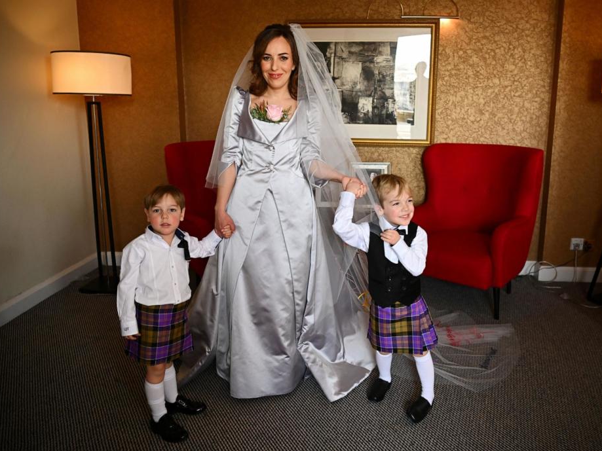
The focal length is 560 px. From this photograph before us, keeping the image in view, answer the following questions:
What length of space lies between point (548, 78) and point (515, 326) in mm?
2098

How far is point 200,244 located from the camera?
2.54 metres

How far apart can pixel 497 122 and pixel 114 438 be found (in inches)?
144

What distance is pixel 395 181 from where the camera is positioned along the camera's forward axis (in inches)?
96.4

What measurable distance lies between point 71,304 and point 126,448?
2041 millimetres

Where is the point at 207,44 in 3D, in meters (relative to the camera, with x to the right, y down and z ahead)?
(-0.78, -1.51, 4.69)

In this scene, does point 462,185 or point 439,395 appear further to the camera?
point 462,185

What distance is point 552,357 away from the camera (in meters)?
3.16

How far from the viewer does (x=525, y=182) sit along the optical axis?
3966mm

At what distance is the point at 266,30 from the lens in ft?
8.58

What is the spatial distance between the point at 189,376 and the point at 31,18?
9.53ft

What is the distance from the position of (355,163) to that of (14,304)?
8.47 feet

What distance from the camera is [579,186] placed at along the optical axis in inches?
176

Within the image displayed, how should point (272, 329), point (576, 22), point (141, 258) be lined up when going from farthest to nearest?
point (576, 22) > point (272, 329) > point (141, 258)

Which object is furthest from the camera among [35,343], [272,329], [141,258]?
[35,343]

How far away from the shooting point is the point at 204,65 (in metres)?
4.72

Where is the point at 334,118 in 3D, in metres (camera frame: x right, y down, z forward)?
(0.16, -0.52, 2.76)

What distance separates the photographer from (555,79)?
14.4ft

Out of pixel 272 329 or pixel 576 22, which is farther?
pixel 576 22

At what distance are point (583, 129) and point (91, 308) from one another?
13.0ft

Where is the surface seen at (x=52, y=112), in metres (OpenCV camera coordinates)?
(-1.92, -0.88, 4.37)

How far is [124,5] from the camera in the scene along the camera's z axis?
4.59m

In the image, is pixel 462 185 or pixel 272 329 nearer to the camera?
pixel 272 329
